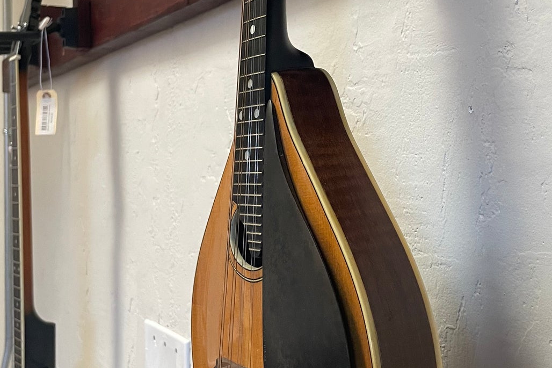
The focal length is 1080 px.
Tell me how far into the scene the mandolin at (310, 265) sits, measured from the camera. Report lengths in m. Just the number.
0.685
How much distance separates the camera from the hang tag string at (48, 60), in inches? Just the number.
57.7
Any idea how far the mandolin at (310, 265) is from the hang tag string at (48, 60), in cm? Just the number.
89.2
